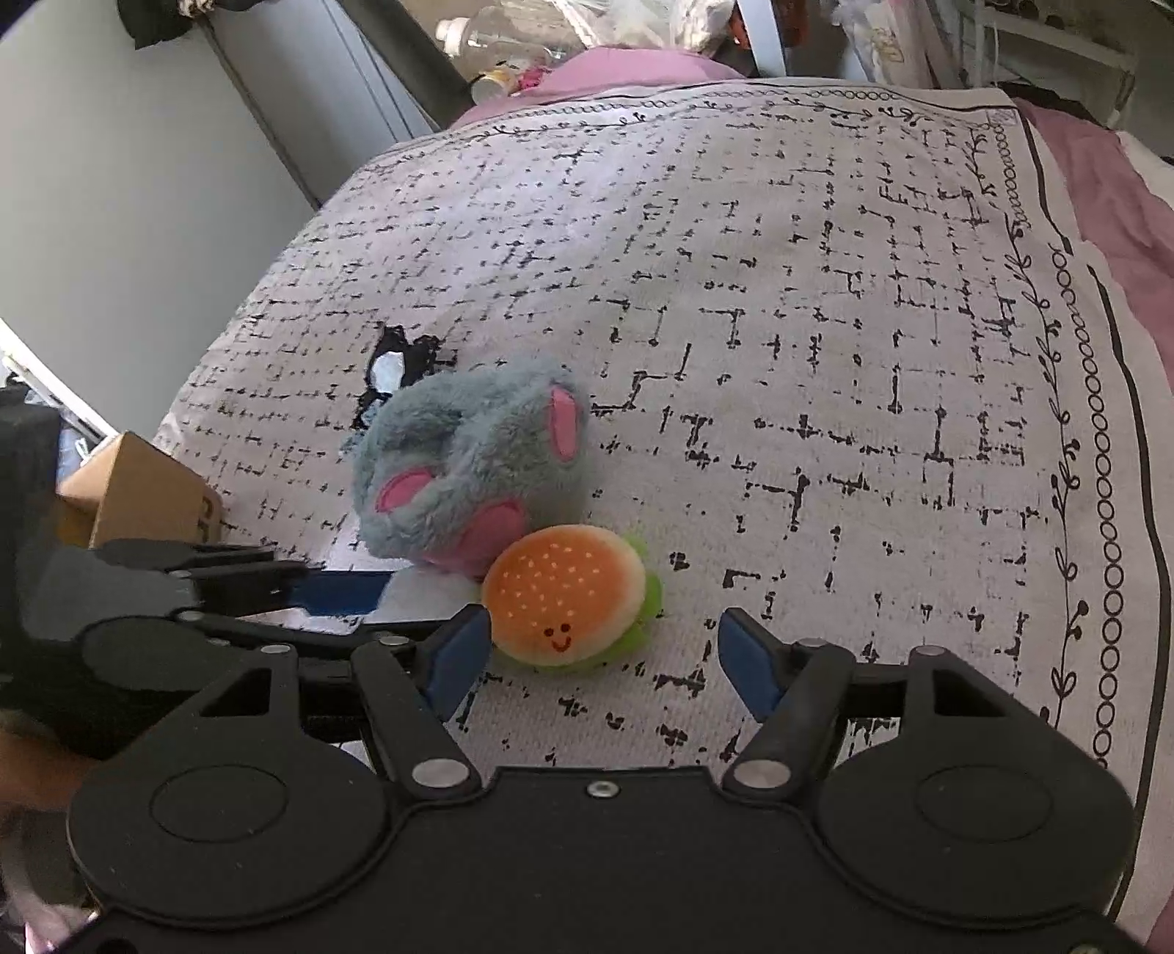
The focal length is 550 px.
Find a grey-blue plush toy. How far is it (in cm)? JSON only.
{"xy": [470, 461], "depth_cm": 18.2}
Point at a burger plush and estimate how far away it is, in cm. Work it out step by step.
Position in the image: (572, 594)
Edge pixels: (562, 525), (580, 662)
Size in pixels = sqrt((580 - 562)^2 + (662 - 525)^2) = 138 px
Actual size: about 4.8 cm
Depth = focal length * actual size / size in pixels = 550 * 4.8 / 138 = 19.1 cm
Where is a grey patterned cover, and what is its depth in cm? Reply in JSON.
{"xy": [882, 405], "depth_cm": 21.5}
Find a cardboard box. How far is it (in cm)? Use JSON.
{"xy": [156, 501], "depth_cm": 26.2}
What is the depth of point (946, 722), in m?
0.06
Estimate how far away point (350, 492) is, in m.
0.29
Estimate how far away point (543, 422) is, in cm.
19.5
